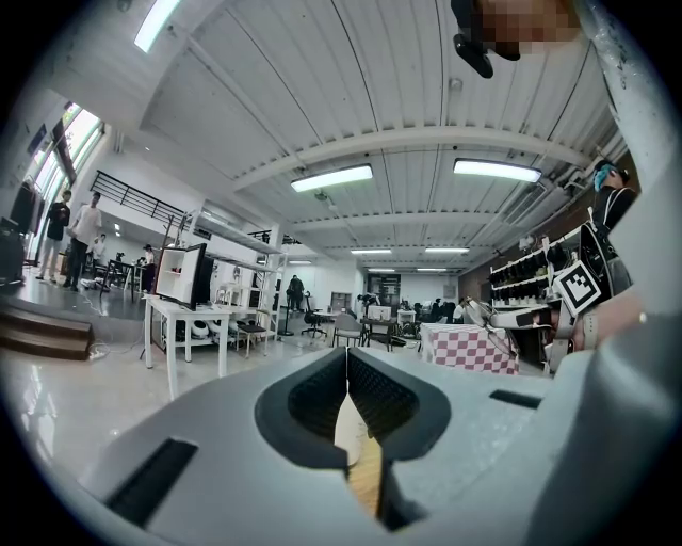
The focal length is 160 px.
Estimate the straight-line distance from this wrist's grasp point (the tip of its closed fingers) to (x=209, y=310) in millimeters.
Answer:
1542

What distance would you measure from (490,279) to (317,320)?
168.60 inches

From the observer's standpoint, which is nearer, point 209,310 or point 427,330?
point 209,310

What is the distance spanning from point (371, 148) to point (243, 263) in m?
2.65

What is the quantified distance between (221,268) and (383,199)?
18.520ft

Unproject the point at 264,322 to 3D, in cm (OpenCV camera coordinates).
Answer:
(-167.8, 111.9, 315.4)

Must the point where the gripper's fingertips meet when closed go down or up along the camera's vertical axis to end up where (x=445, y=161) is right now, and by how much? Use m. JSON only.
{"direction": "up", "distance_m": 1.540}

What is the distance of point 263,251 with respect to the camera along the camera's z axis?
326.8cm

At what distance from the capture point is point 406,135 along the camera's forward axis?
4.515 feet

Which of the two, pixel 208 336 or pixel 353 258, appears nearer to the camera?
pixel 208 336

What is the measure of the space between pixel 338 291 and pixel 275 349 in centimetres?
261.6

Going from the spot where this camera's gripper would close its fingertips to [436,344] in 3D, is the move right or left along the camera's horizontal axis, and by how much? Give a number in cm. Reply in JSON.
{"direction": "right", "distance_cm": 73.8}

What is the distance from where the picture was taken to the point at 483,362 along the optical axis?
973mm

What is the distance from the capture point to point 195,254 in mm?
896

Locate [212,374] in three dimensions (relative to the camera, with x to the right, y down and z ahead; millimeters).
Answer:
(-1403, 1124, 1261)

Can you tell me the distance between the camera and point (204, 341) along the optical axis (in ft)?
5.49

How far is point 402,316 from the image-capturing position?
476.8cm

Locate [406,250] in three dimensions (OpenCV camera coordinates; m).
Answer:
(1.929, -0.620, 4.705)

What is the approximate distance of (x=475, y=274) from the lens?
453.8cm

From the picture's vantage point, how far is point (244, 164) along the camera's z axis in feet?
6.80

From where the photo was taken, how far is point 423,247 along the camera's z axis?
182.39 inches

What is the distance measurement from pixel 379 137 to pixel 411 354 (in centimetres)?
354.2

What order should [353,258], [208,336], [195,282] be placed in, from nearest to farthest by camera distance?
[195,282]
[208,336]
[353,258]

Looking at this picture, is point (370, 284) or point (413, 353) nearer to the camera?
point (413, 353)

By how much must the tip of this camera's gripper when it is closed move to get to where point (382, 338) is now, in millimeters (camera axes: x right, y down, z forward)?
(753, 1292, 2871)

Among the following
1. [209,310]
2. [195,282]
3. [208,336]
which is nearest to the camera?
[195,282]

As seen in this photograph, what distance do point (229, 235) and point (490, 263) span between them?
22.499 ft
